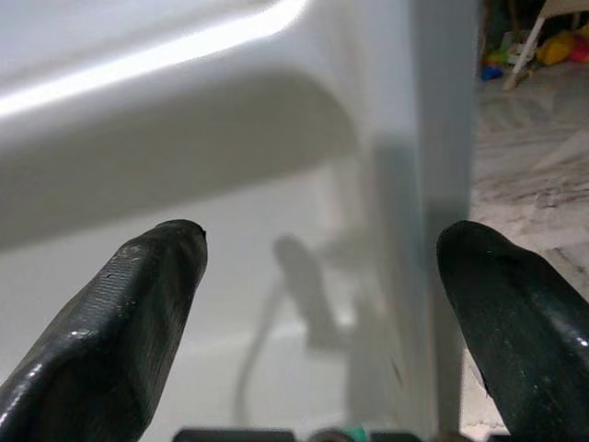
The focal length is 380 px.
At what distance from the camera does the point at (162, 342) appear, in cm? Looks like 7.3 cm.
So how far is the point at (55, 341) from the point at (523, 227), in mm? Roughly 1112 mm in a straight line.
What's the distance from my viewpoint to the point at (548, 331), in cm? The depth is 6.2 cm.
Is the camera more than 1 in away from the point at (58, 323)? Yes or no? Yes
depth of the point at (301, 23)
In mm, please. Looks like 99 mm.
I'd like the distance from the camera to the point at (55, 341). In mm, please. The camera is 57 mm from the point at (55, 341).
